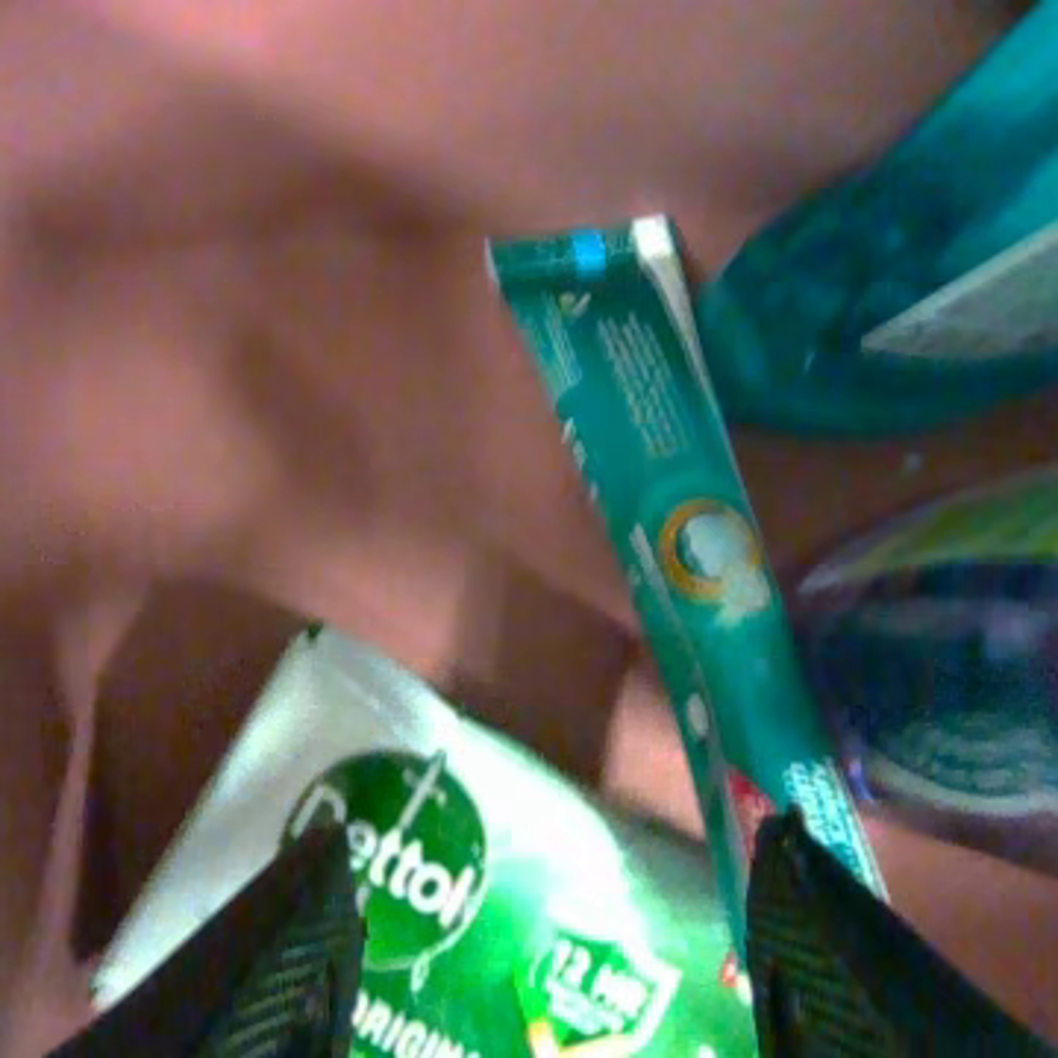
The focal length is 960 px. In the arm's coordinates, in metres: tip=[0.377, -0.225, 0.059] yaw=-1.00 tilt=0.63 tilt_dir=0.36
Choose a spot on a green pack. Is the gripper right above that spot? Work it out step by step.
Green pack: pixel (542, 909)
Going straight down, the gripper lands at: (513, 819)
Offset right in the image ~ 0.004 m
Offset up in the image ~ -0.012 m
Image right, in the arm's axes = (cos(yaw), sin(yaw)) = (cos(-1.00), sin(-1.00)) = (0.540, -0.841)
Image up, in the arm's axes = (-sin(yaw), cos(yaw)) = (0.841, 0.540)
Move = offset right * image right + offset up * image up = 0.004 * (0.540, -0.841) + (-0.012) * (0.841, 0.540) = (-0.008, -0.010) m
New position = tip + move = (0.377, -0.225) + (-0.008, -0.010) = (0.369, -0.235) m
Distance to move = sqrt((-0.008)**2 + (-0.010)**2) = 0.013 m
Lined up (within 0.02 m)? 0.013 < 0.02, so yes
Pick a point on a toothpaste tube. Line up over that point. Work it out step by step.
Toothpaste tube: pixel (595, 289)
Going straight down, the gripper lands at: (513, 819)
Offset right in the image ~ 0.015 m
Offset up in the image ~ 0.086 m
Image right, in the arm's axes = (cos(yaw), sin(yaw)) = (cos(-1.00), sin(-1.00)) = (0.540, -0.841)
Image up, in the arm's axes = (-sin(yaw), cos(yaw)) = (0.841, 0.540)
Move = offset right * image right + offset up * image up = 0.015 * (0.540, -0.841) + 0.086 * (0.841, 0.540) = (0.080, 0.034) m
New position = tip + move = (0.377, -0.225) + (0.080, 0.034) = (0.457, -0.191) m
Distance to move = sqrt(0.080**2 + 0.034**2) = 0.087 m
Lined up already (within 0.02 m)? 0.087 >= 0.02, so no
